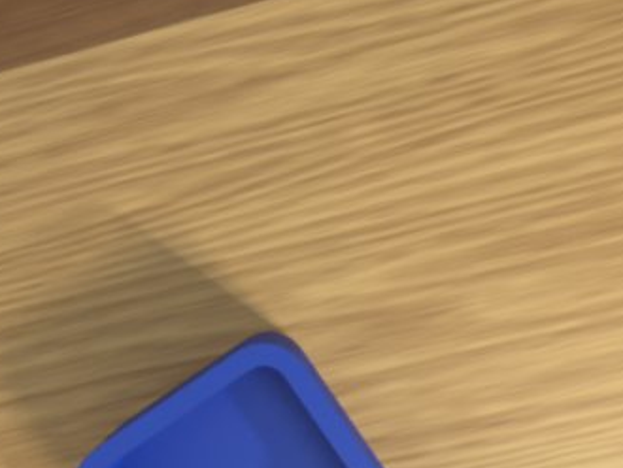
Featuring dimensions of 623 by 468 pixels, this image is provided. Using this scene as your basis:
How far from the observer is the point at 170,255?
0.863 feet

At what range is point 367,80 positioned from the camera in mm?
268

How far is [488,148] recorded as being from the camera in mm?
268

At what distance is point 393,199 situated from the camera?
26.6 cm

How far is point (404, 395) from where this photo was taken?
0.262 meters

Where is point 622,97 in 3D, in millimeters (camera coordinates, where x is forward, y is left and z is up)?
(270, -124, 54)

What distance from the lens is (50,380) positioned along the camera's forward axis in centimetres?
25.9

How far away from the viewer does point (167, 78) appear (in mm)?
267

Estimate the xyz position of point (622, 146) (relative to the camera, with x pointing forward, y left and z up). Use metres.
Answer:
(0.269, -0.125, 0.035)

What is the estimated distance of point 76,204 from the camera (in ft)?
0.863

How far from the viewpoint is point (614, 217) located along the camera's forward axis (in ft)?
0.879
